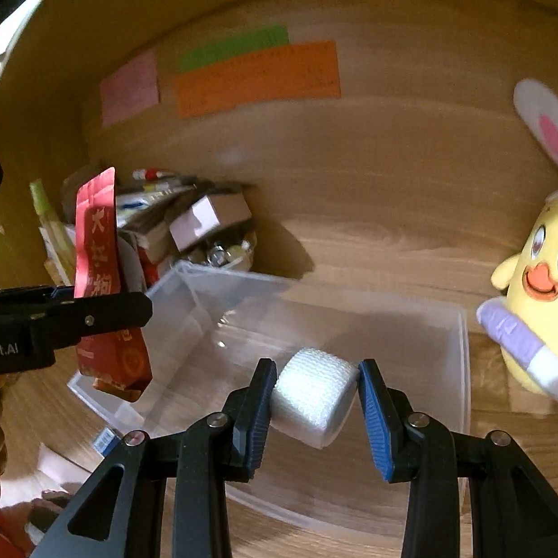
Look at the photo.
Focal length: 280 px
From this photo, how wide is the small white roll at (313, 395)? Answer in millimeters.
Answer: Roughly 31 mm.
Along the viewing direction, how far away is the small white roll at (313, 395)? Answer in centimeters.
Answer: Roughly 10 cm.
